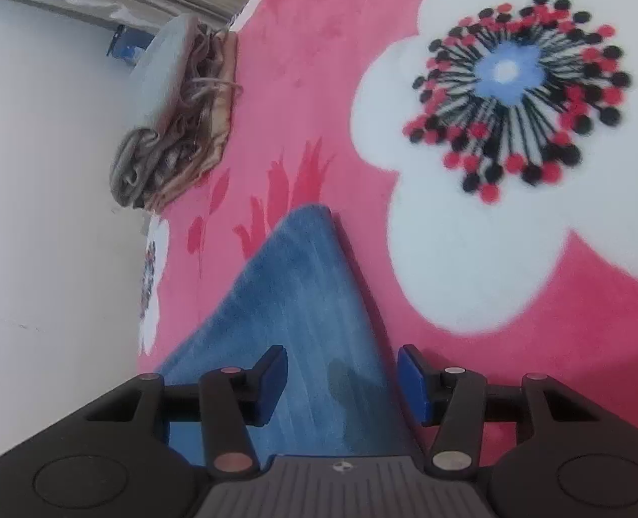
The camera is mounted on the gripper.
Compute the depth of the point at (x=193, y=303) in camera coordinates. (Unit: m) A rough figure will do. 0.39
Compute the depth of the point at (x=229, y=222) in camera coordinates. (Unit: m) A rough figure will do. 0.36
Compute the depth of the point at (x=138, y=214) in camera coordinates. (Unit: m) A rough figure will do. 1.30
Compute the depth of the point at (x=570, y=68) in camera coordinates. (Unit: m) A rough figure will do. 0.13
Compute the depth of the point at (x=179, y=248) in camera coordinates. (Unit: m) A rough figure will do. 0.46
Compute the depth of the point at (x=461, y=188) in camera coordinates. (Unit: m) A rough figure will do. 0.17
